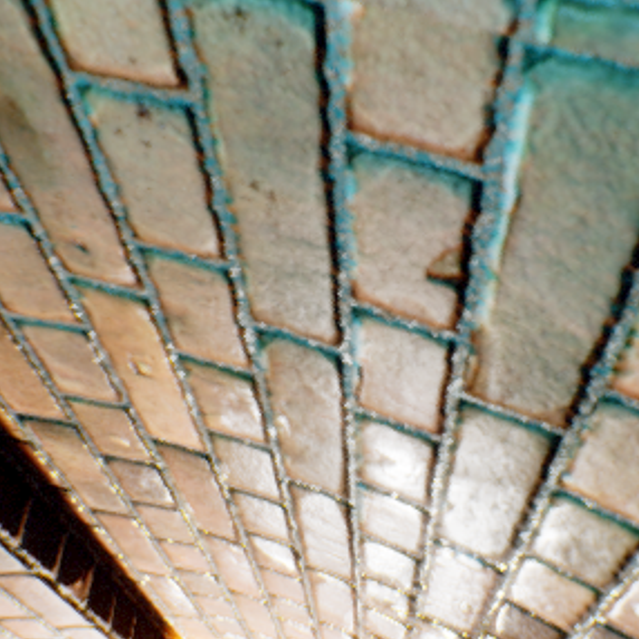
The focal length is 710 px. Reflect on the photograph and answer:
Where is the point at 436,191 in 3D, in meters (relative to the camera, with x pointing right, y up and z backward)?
(0.07, 0.07, -0.41)

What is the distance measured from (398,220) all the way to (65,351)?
478 mm

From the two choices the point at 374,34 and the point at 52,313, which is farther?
the point at 52,313

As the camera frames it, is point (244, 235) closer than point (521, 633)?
Yes

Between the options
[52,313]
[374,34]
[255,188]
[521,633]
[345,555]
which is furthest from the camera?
[345,555]

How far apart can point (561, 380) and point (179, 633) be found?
165cm

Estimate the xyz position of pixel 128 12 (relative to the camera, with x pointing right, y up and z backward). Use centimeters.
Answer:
(-11, 17, -40)

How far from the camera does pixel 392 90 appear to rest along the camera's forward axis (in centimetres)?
37

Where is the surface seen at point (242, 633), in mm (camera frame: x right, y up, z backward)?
(-177, -733, -1711)

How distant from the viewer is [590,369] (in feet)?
1.53

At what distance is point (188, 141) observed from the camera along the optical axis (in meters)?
0.47

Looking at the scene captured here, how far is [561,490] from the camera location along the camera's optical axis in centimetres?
60

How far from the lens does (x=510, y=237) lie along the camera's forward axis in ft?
1.35

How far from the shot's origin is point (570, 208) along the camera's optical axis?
1.23 ft

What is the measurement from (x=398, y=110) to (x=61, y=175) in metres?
0.29

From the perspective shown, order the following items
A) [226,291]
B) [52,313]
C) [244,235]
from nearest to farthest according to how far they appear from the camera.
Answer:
[244,235]
[226,291]
[52,313]

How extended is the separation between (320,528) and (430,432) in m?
0.39

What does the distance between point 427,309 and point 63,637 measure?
1.29 m

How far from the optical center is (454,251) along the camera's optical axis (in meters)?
0.44

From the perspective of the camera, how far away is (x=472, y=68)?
0.34m

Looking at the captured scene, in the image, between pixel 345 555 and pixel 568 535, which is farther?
pixel 345 555

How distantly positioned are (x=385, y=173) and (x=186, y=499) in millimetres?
772

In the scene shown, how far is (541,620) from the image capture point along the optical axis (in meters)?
0.84
